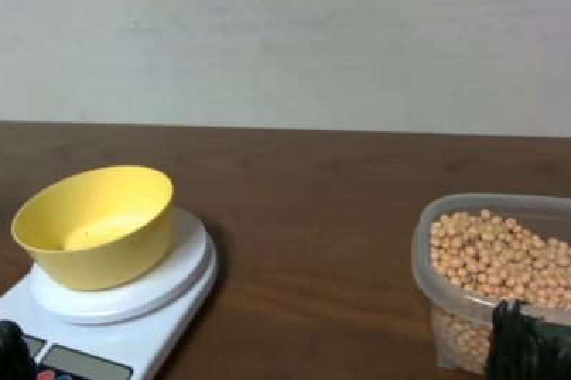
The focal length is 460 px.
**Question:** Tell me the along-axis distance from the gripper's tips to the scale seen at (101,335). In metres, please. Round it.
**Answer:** 0.17 m.

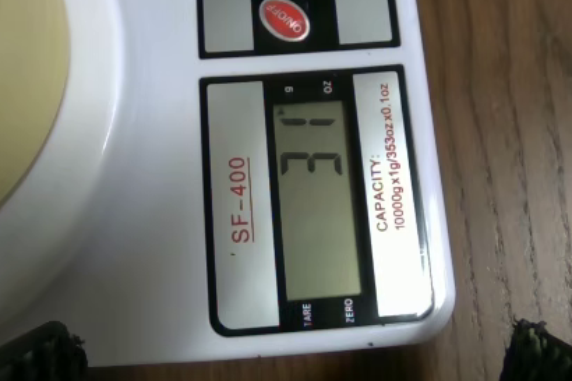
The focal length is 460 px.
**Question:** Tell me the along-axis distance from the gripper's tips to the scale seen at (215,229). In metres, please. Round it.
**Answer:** 0.03 m.

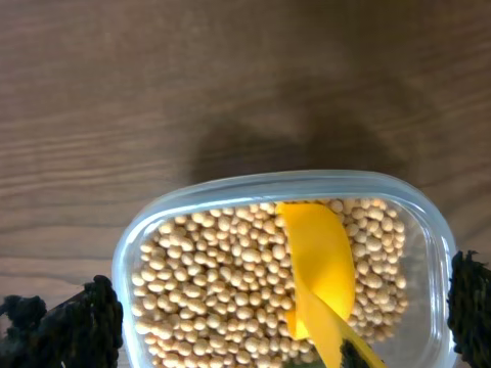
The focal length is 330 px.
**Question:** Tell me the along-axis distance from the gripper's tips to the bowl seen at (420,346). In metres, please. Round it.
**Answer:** 0.05 m.

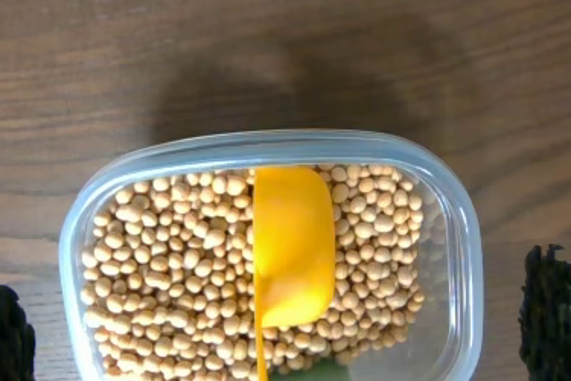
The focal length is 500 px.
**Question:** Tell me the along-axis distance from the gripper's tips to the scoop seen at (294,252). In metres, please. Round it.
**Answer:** 0.09 m.

